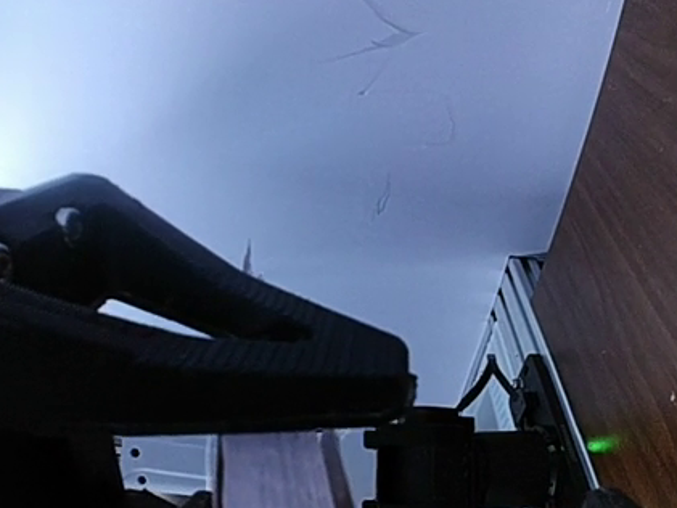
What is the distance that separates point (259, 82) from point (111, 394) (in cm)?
40.4

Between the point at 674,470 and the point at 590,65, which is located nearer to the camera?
the point at 674,470

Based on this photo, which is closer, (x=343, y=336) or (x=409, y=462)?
(x=343, y=336)

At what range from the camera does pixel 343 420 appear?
0.07 m

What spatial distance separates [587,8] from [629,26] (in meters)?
0.07

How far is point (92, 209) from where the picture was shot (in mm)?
97

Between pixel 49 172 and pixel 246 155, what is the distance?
20.7cm

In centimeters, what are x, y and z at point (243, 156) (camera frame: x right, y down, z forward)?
(-8.5, -8.5, 47.5)

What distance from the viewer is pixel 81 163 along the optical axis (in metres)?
0.48

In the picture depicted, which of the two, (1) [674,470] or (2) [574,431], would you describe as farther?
(2) [574,431]

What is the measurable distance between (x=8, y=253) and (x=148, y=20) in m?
0.39

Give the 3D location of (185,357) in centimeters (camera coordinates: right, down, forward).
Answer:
(-2.0, 1.3, 6.7)

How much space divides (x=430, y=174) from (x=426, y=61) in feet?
0.35

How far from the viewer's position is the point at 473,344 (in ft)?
2.02

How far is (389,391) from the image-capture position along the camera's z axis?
74 mm

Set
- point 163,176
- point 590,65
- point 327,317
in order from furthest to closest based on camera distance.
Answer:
1. point 163,176
2. point 590,65
3. point 327,317

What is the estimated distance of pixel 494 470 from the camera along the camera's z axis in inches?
13.90

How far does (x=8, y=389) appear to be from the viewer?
0.06 m

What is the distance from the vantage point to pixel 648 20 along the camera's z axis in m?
0.29

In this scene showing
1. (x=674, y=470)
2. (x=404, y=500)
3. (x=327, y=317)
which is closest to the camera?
(x=327, y=317)

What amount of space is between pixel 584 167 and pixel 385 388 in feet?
1.21

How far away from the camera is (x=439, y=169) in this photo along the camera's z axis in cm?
47.9

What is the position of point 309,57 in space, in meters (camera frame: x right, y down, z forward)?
(-0.025, -0.158, 0.420)
